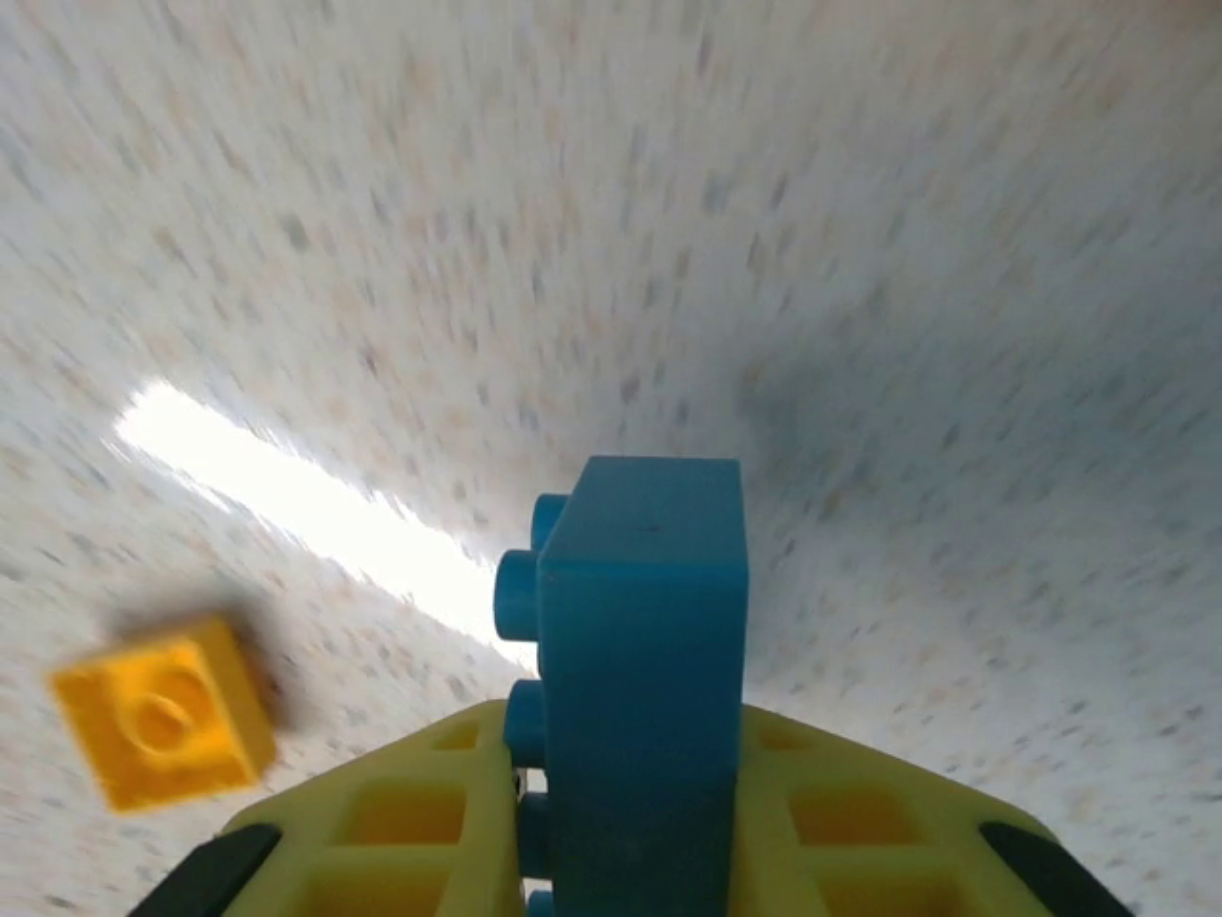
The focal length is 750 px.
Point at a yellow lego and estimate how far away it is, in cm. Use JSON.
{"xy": [163, 711], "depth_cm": 14.1}
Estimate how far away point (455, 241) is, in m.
0.12
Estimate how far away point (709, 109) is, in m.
0.12
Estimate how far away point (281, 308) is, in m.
0.13
